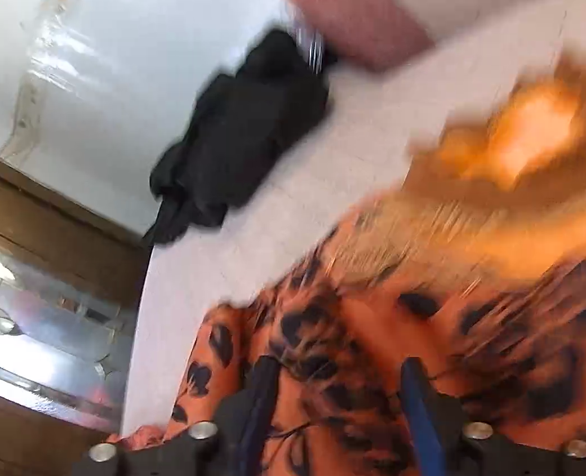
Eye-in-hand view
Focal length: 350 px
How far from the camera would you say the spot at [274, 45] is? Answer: 14.0 in.
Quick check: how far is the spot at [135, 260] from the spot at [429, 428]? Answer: 41.9 in.
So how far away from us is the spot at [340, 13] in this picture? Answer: 13.8 in.
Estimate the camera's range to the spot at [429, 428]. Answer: 2.8 in.
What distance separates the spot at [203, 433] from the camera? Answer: 2.8 in.
